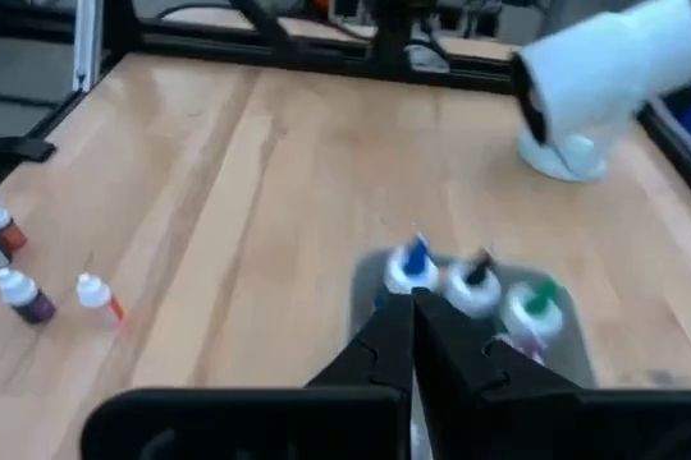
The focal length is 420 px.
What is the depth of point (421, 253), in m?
0.23
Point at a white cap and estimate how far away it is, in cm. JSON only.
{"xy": [17, 285], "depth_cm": 26.5}
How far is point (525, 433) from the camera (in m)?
0.05
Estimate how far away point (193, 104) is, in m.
0.50
